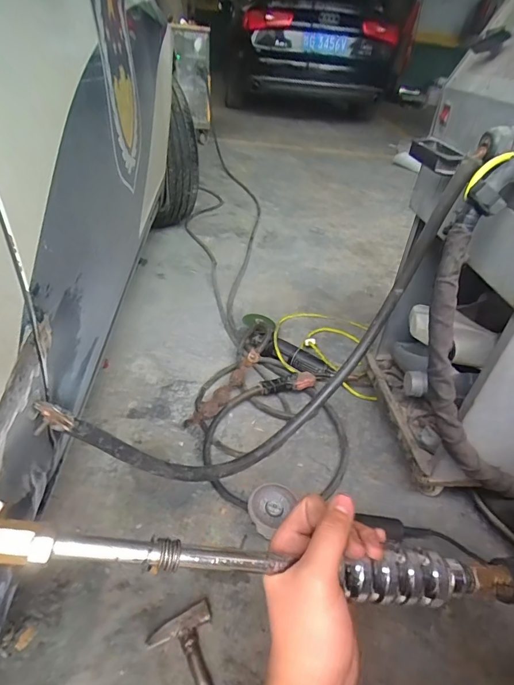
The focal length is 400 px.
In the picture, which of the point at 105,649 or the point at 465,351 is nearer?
the point at 105,649

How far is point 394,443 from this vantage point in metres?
0.948

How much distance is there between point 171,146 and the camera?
1.392 m

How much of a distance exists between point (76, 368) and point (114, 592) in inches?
15.75

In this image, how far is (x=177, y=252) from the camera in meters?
1.575

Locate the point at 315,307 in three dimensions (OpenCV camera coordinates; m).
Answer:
(0.203, -0.122, 1.364)

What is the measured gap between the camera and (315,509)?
331mm

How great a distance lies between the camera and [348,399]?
3.358 ft

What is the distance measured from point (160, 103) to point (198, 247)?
0.533 meters

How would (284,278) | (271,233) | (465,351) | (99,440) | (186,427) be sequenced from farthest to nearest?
(271,233)
(284,278)
(186,427)
(465,351)
(99,440)

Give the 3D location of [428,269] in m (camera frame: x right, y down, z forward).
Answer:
(0.366, -0.156, 0.844)

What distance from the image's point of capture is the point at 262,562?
296mm

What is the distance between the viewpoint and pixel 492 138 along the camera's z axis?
1.701 ft

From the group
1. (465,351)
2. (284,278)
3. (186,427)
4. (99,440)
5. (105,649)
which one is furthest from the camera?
(284,278)

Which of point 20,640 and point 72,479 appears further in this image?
point 72,479

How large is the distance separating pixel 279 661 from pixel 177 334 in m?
0.983

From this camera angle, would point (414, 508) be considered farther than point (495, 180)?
Yes

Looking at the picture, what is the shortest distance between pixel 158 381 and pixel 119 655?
1.926 ft

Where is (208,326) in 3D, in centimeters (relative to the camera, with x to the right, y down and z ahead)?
(-15.3, -5.2, 124.6)

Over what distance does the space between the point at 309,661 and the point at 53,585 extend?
55.7 cm

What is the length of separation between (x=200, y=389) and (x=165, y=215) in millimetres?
756

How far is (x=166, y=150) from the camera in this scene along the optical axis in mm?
1351

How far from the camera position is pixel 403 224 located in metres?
2.115
